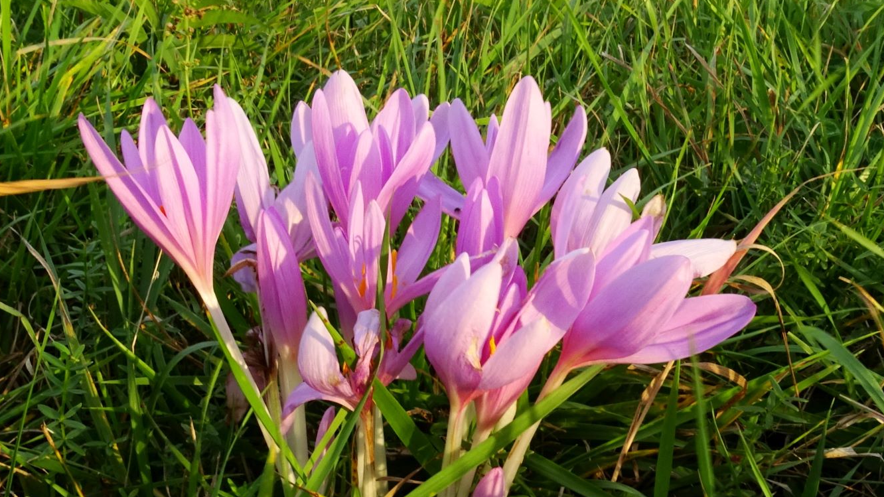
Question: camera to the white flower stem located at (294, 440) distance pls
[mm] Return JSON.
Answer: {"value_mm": 324}

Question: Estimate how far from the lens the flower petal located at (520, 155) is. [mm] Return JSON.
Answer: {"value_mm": 316}

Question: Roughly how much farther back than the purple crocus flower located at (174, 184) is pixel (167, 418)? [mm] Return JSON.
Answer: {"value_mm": 105}

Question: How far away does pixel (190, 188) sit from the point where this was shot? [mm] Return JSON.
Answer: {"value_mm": 297}

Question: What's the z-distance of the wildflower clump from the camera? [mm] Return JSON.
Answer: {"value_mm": 309}

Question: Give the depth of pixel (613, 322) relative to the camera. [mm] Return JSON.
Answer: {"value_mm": 276}

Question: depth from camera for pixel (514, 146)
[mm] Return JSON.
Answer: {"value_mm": 316}

